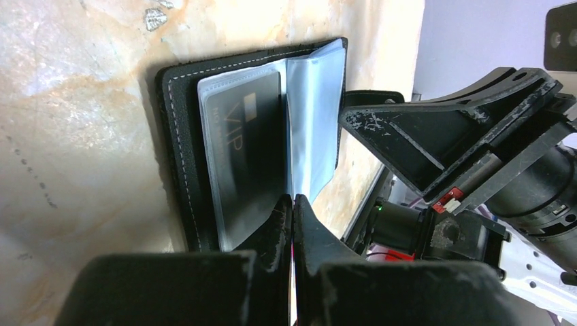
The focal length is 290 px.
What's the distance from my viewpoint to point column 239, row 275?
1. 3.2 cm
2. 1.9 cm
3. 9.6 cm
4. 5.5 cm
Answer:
1.
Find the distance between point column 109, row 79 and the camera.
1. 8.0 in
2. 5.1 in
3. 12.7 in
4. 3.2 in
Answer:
4.
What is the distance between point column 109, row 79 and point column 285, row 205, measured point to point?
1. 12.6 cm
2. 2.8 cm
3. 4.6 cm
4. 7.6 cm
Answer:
4.
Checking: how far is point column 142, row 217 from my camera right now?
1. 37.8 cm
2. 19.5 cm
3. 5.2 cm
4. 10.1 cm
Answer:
4.
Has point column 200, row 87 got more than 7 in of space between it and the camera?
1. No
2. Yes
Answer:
1.
